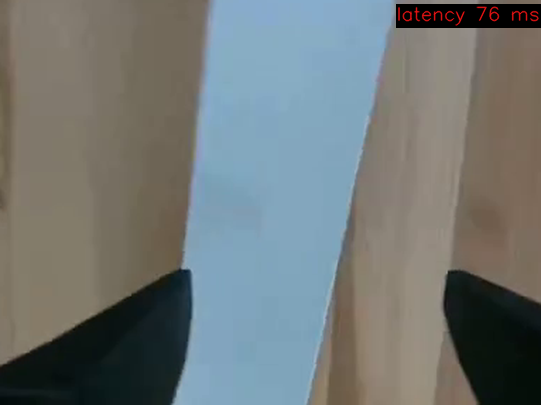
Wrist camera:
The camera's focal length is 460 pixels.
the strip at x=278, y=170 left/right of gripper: left
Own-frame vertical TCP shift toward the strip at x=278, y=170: up
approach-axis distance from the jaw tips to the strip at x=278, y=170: 7 cm
